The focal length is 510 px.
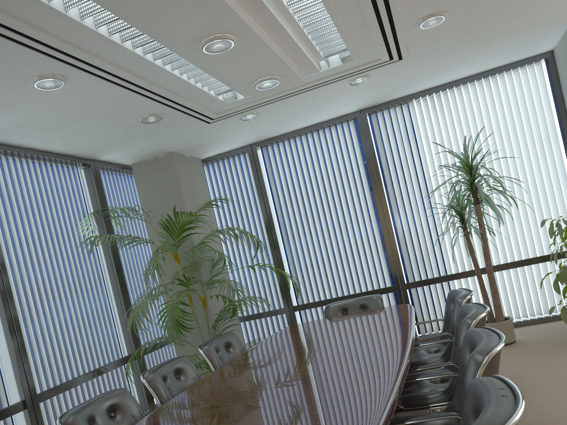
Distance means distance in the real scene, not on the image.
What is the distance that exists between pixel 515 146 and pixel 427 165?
3.38 feet

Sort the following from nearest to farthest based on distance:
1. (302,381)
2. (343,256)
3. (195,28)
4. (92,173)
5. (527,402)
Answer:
(302,381)
(195,28)
(527,402)
(92,173)
(343,256)

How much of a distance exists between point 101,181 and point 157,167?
0.75 meters

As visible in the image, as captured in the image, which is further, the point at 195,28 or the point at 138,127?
the point at 138,127

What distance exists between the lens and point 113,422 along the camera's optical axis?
309cm

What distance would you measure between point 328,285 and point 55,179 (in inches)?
140

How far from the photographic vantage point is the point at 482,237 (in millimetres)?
5374

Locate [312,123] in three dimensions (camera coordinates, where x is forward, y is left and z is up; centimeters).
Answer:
(670, -37, 113)

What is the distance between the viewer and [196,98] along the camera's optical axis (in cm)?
479

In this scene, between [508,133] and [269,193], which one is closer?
[508,133]

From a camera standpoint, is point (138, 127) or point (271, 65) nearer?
point (271, 65)

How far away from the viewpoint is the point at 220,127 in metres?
5.89

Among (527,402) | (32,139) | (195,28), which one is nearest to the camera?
(195,28)

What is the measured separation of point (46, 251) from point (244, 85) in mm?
2588

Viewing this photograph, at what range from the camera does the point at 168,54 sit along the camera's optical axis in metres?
3.80

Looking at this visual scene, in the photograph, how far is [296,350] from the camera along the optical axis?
3740 mm

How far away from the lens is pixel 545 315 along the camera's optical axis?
19.7ft

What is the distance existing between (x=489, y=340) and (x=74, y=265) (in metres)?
4.42

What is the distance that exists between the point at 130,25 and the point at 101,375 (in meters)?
3.73

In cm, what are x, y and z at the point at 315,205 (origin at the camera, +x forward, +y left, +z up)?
(683, -42, 9)

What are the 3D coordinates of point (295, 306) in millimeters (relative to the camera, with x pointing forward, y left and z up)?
(6822, -156, -1272)

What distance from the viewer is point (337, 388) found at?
248 cm

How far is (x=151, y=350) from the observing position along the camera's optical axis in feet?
19.8
